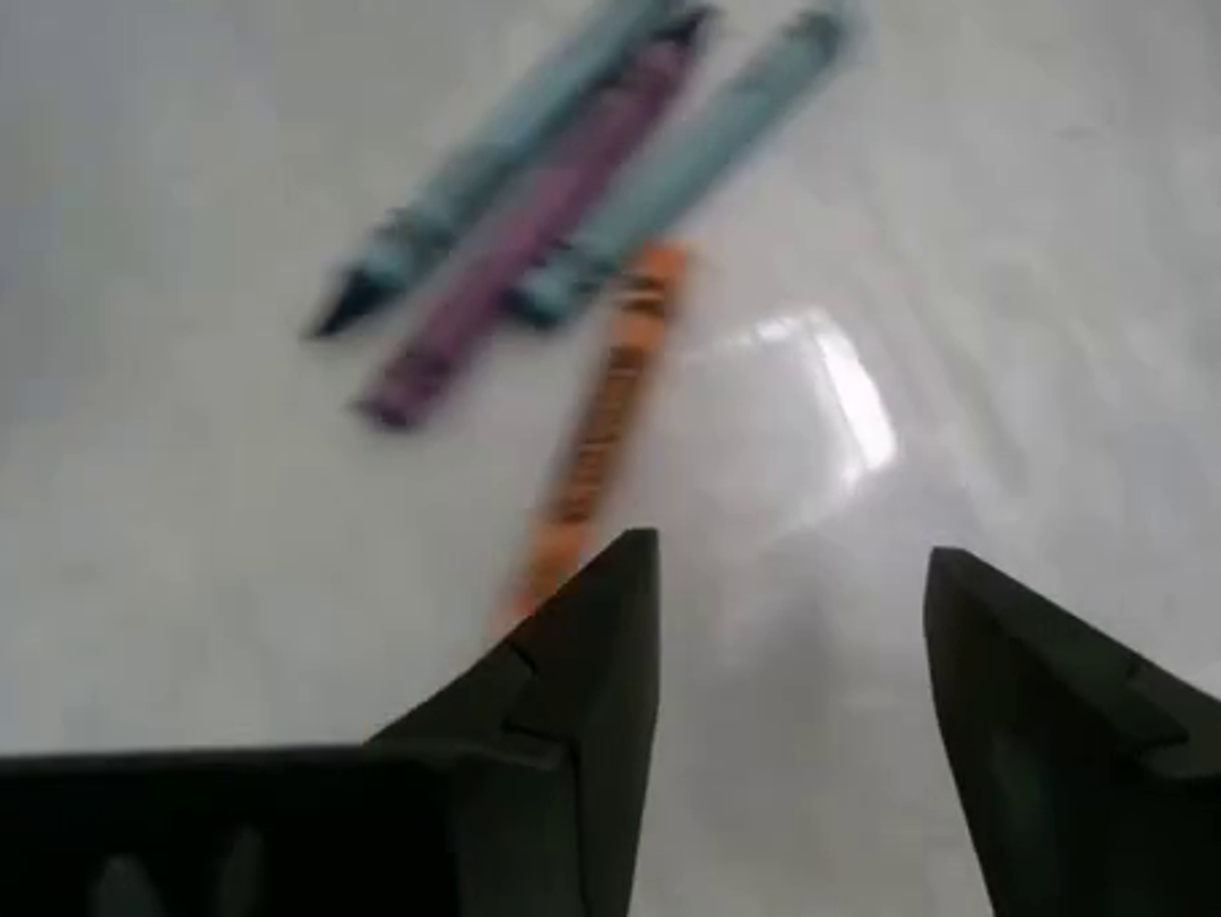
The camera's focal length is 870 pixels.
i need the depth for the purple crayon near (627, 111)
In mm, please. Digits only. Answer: 146
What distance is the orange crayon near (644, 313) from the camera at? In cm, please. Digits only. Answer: 14.3
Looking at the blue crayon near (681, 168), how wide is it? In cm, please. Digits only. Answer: 1.1
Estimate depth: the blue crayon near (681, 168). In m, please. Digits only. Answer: 0.145
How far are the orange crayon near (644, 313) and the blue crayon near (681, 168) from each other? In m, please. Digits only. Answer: 0.025
